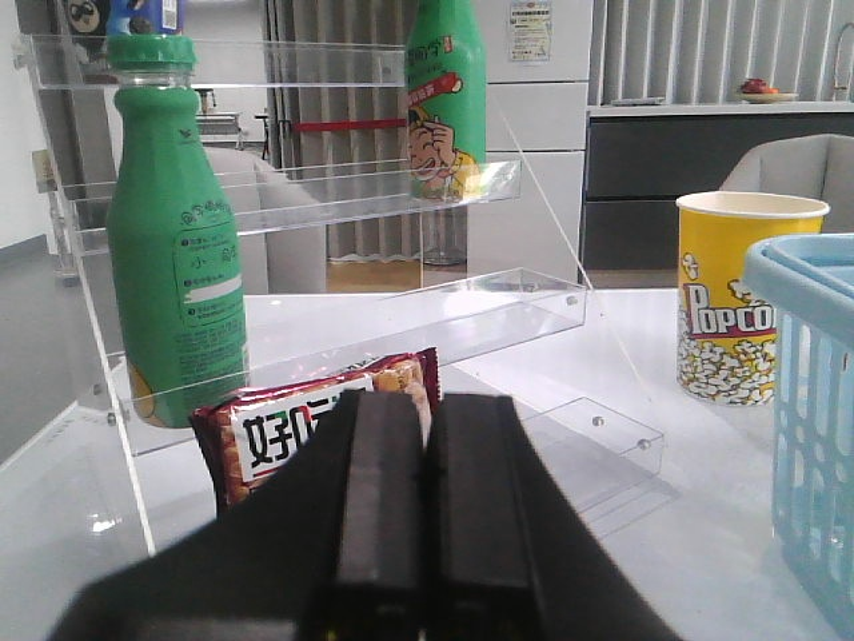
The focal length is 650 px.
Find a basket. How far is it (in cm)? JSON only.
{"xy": [802, 274], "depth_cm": 32.4}
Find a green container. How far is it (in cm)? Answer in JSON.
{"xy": [170, 219], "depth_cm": 33.2}
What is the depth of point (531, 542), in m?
0.07
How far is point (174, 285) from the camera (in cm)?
34.0
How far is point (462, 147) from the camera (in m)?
0.51
